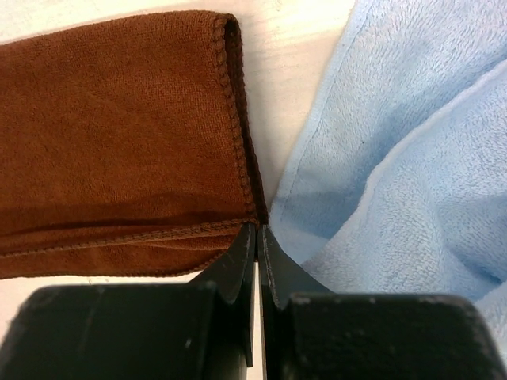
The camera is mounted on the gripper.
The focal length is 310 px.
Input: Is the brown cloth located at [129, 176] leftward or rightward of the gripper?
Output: left
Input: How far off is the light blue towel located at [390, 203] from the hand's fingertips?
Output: 6.1 centimetres
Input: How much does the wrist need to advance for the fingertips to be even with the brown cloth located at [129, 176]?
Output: 3.9 centimetres
